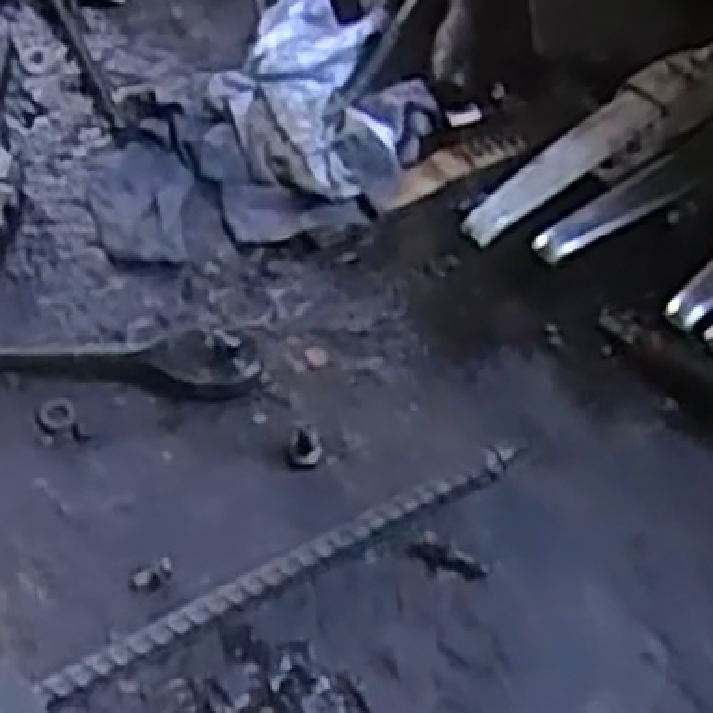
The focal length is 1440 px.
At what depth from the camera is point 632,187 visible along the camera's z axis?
0.932m

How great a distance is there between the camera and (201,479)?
2.681 ft

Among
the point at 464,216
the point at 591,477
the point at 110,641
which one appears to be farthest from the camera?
the point at 464,216

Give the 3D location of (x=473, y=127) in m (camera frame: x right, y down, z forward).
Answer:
(0.079, -0.154, 0.966)

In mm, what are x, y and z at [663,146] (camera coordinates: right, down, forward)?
(206, -141, 957)

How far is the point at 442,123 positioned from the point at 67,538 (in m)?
0.382

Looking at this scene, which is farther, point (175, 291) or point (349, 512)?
point (175, 291)

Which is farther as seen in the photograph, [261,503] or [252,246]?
[252,246]

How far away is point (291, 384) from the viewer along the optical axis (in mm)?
855

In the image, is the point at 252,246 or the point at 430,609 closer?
the point at 430,609

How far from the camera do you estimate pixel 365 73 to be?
39.22 inches

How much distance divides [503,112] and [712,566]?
34.3 cm

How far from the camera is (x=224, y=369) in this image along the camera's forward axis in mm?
846

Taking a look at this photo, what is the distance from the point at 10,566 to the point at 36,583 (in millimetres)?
18

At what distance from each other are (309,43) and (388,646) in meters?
0.454

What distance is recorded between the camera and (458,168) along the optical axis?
0.950 m

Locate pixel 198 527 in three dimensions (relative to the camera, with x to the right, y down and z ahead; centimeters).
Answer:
(-8.7, 9.4, 79.6)

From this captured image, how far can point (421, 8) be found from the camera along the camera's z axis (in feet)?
3.426

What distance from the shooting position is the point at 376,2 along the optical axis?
1.059 m

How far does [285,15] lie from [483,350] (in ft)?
1.033

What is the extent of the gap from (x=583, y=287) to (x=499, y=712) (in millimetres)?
280

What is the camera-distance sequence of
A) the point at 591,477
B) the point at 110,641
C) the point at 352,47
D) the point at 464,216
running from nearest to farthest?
the point at 110,641 → the point at 591,477 → the point at 464,216 → the point at 352,47

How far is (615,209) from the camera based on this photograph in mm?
920
